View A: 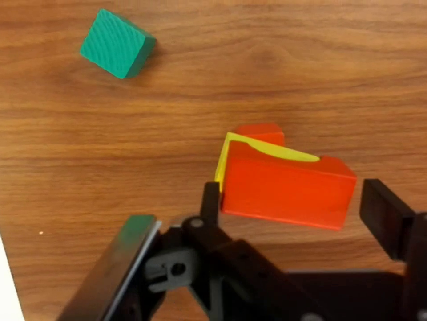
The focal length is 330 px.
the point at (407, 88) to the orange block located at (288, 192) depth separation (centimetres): 6.5
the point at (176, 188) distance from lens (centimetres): 25.0
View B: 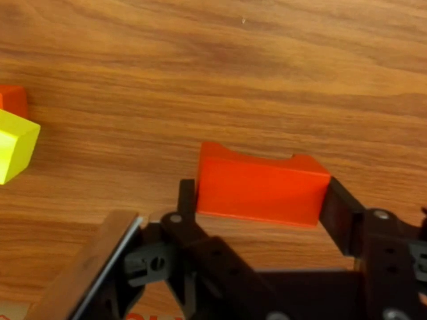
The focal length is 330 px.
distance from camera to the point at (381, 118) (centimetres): 22.7
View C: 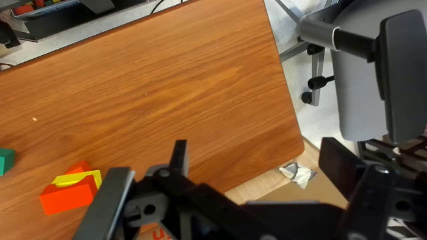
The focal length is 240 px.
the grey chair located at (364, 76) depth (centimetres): 71.1
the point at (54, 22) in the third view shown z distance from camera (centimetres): 89.1
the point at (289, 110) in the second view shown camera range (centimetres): 22.3
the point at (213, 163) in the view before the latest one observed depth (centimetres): 14.8
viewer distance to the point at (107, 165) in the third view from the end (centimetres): 24.9
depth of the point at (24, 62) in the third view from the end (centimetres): 23.0
